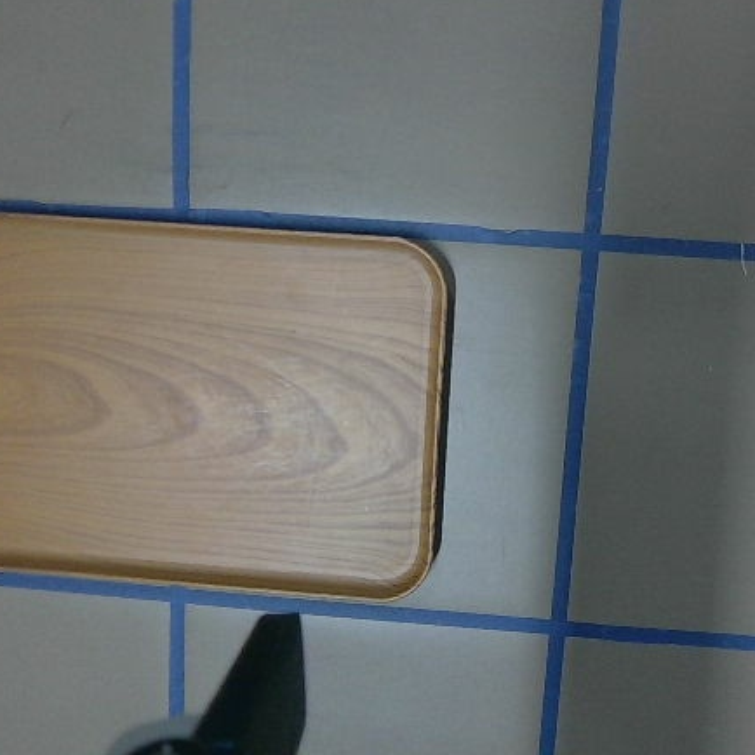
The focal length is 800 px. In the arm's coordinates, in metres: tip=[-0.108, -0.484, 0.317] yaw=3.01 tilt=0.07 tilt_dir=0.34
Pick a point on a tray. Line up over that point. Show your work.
Tray: at (181, 402)
Spot straight below the gripper: (535, 362)
Error right in the picture ≈ -0.217 m
Error up in the picture ≈ -0.026 m
Picture right, in the arm's axes = (cos(yaw), sin(yaw)) = (cos(3.01), sin(3.01)) = (-0.991, 0.131)
Picture up, in the arm's axes = (-sin(yaw), cos(yaw)) = (-0.131, -0.991)
Move = error right × picture right + error up × picture up = -0.217 × (-0.991, 0.131) + (-0.026) × (-0.131, -0.991) = (0.218, -0.003) m
Goal = tip + move = (-0.108, -0.484) + (0.218, -0.003) = (0.110, -0.487) m
Distance to move = √(0.218² + (-0.003)²) = 0.218 m
Lined up already (within 0.02 m)? 0.218 ≥ 0.02, so no
